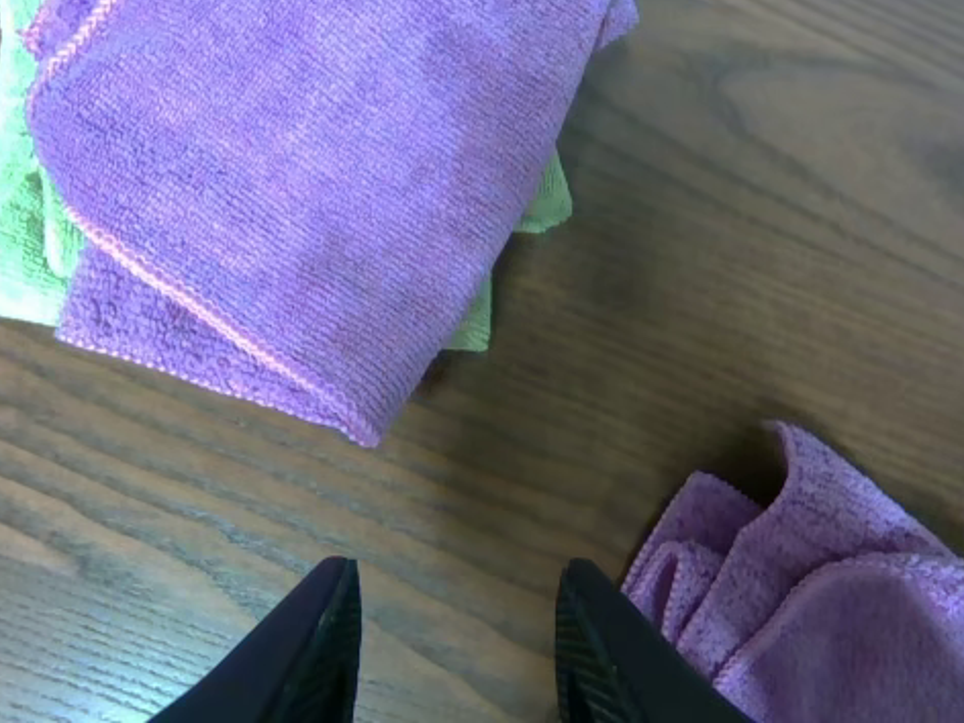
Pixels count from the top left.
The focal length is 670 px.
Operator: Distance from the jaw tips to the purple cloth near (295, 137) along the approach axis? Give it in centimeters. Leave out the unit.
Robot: 10.5
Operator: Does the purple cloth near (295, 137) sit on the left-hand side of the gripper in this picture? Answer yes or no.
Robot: yes
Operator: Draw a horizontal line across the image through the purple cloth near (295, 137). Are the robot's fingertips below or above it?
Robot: below
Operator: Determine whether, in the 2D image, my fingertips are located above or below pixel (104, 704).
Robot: above
